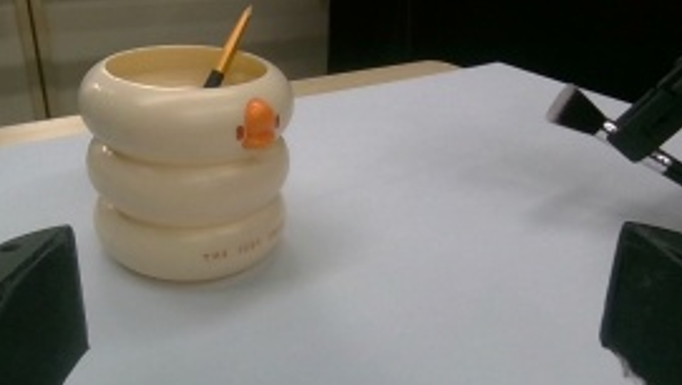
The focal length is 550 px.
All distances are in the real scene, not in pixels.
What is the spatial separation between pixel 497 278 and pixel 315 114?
0.255 m

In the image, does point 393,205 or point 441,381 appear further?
point 393,205

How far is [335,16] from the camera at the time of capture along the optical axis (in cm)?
145.3

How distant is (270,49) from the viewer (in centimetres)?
181.5

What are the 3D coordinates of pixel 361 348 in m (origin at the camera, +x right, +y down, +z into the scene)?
(0.008, 0.070, 0.244)

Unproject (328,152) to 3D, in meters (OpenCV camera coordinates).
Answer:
(-0.011, -0.031, 0.430)

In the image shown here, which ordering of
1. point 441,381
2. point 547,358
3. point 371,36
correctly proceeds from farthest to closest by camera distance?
1. point 371,36
2. point 547,358
3. point 441,381

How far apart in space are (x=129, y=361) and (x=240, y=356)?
0.153 feet

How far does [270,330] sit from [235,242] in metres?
0.046

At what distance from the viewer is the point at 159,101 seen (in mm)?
225

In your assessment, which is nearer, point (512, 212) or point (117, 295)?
point (117, 295)

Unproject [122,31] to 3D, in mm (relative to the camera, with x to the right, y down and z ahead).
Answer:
(-606, -445, 1466)

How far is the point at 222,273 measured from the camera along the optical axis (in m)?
0.266

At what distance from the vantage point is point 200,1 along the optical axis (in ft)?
5.190

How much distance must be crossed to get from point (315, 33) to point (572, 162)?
157.1 cm

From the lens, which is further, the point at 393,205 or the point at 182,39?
the point at 182,39

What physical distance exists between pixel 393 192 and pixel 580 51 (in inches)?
34.76

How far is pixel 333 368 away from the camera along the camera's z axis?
0.232 meters

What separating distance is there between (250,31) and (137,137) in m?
1.598

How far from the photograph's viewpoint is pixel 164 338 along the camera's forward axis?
23.5 cm

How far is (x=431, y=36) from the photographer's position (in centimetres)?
148.4

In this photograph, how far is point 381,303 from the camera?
27.4 centimetres

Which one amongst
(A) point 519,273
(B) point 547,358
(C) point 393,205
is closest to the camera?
(B) point 547,358
